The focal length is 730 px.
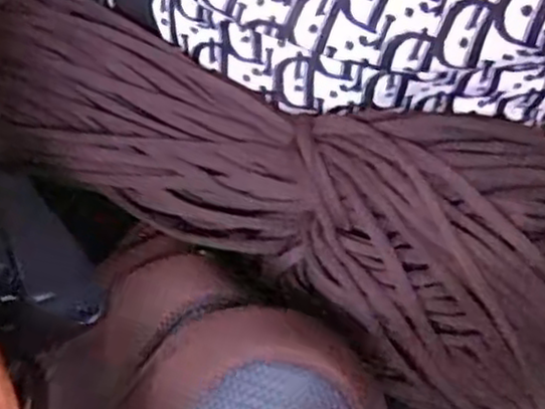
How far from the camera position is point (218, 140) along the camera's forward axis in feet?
1.100

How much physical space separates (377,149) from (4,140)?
0.176 m

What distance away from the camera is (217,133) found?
33.6cm

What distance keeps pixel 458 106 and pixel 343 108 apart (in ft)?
0.189

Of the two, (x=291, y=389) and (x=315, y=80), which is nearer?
(x=291, y=389)

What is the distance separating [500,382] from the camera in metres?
0.329

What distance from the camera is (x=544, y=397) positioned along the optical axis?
1.116ft

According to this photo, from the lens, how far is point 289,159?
0.330 meters

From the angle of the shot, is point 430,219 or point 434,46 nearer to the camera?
point 434,46

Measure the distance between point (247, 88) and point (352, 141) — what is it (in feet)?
0.195

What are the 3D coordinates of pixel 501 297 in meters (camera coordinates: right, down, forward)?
(0.097, 0.039, 0.321)

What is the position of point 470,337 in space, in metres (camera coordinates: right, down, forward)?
(0.084, 0.056, 0.323)

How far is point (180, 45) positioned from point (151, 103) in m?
0.032

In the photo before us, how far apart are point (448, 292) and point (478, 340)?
0.97 inches

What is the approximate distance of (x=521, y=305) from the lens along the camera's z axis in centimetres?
32.3

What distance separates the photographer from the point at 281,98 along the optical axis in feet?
1.158

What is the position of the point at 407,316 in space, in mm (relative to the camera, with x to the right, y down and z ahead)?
(57, 46, 317)

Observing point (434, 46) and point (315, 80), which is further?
point (315, 80)

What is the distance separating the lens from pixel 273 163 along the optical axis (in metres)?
0.331

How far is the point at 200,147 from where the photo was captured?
1.103 ft

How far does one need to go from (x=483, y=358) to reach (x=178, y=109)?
174mm
